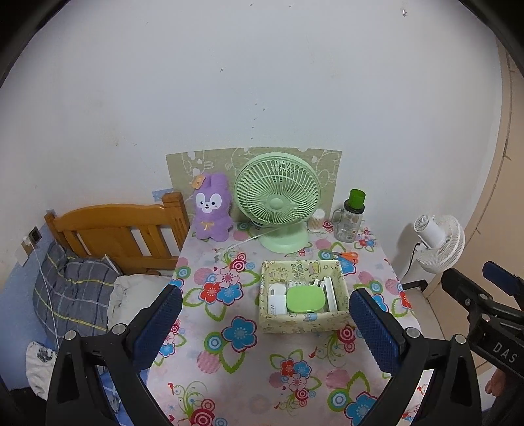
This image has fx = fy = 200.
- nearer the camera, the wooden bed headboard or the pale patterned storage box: pale patterned storage box
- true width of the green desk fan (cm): 21.3
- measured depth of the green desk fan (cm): 44.8
